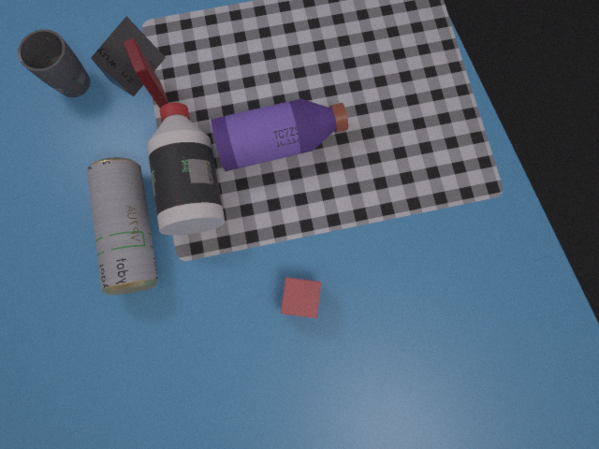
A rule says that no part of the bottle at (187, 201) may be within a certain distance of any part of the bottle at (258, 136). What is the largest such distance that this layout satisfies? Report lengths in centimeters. about 0.7 centimetres
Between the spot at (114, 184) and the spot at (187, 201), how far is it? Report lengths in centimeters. about 8.0 centimetres
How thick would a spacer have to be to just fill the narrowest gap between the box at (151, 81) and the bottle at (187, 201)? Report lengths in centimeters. about 2.0 centimetres
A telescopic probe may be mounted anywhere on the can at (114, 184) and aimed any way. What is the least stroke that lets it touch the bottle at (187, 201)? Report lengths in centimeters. about 1.3 centimetres
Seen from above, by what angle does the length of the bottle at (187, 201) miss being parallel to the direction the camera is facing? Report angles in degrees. about 13°
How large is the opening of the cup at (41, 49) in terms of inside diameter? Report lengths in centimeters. about 4.3 centimetres
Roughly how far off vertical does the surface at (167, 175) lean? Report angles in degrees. about 71°
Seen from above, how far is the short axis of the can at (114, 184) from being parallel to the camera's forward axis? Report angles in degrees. about 77°
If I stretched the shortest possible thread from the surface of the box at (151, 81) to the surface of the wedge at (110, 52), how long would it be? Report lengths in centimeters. about 0.8 centimetres
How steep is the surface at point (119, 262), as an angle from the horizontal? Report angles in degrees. about 5°
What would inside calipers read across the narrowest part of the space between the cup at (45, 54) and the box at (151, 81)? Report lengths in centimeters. about 6.7 centimetres
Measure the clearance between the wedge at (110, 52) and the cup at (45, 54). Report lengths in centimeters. about 1.9 centimetres
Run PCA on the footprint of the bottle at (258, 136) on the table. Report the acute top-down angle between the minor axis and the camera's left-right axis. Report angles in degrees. about 75°
